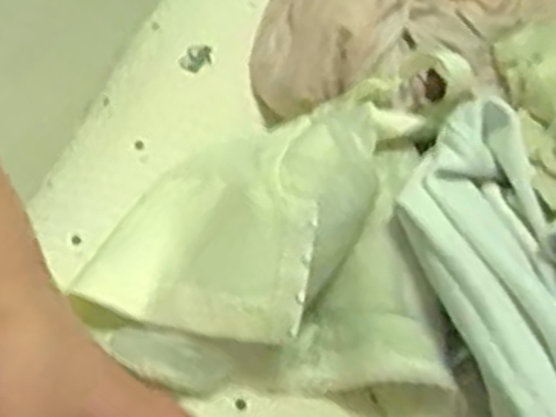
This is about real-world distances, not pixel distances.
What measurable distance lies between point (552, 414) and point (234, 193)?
0.590ft

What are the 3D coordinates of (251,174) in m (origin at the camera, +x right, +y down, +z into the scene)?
(-0.014, -0.018, 0.499)

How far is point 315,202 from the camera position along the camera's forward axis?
1.557 ft

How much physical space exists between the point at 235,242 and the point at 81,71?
1.424 m

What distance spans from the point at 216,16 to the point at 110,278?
0.752ft

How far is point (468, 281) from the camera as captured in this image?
0.464 meters

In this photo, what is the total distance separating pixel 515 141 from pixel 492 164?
0.055 feet

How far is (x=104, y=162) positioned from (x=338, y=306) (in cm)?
18.2

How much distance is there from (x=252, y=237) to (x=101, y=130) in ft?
0.645

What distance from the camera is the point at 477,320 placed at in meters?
0.458

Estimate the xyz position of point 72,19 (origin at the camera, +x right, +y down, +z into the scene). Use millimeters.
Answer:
(-399, -366, 1823)

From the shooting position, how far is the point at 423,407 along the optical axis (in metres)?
0.512

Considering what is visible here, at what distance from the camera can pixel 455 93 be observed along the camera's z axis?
21.83 inches

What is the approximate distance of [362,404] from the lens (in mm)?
525

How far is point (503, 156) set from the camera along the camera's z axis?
50.9 cm

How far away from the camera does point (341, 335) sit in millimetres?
519

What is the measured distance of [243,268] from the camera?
0.482 meters

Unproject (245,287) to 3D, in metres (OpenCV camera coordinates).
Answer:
(-0.017, 0.038, 0.481)
